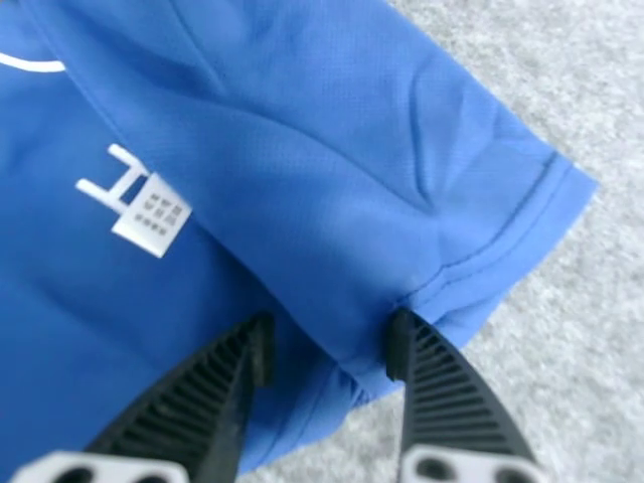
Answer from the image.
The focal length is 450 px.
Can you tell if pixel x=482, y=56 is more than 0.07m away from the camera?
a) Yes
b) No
a
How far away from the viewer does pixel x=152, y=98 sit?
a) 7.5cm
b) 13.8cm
b
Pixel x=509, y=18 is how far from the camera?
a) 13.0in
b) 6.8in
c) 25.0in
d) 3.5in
b
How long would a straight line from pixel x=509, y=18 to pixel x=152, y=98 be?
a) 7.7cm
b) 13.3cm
b
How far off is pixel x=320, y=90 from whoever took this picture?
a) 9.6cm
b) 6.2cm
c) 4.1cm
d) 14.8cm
d
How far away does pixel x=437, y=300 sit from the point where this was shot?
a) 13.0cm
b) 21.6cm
a
